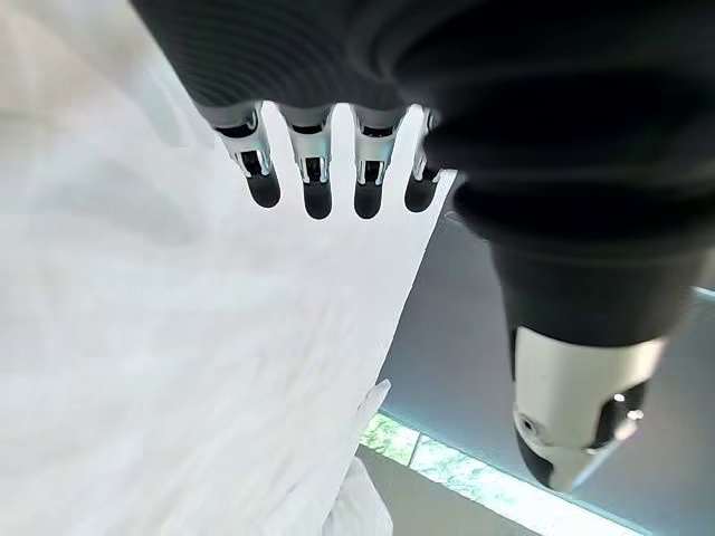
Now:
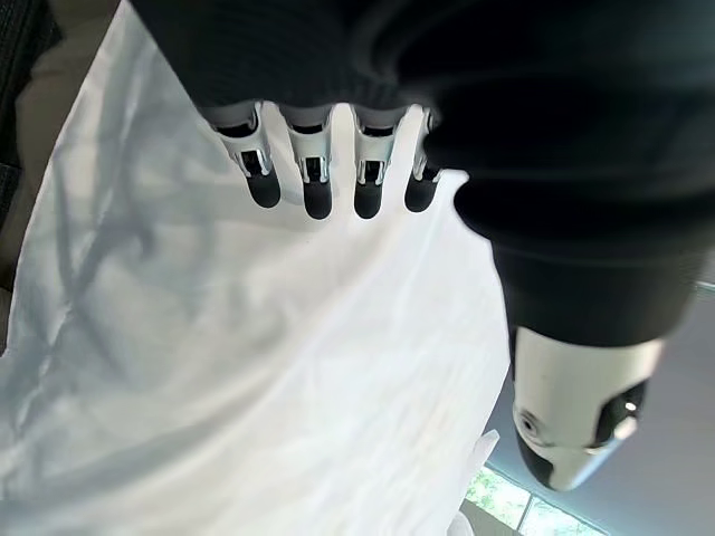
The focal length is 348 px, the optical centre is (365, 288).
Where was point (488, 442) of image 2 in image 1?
[381, 391]
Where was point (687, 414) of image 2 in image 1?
hidden
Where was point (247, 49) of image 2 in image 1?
on the gripper
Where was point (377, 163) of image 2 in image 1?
on the gripper
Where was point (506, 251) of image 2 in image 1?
on the gripper
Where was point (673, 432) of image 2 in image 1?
hidden
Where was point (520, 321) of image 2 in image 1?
on the gripper
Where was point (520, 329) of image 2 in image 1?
on the gripper
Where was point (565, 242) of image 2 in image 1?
on the gripper
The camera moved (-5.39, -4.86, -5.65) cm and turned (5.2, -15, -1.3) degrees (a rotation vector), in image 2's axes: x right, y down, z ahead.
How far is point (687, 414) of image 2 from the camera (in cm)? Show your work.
Same point in image 1: hidden, so can't triangulate
Estimated depth ≈ 101.6 cm
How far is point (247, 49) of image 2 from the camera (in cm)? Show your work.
Same point in image 1: it moves with the camera, so can't triangulate
Estimated depth ≈ 6.2 cm
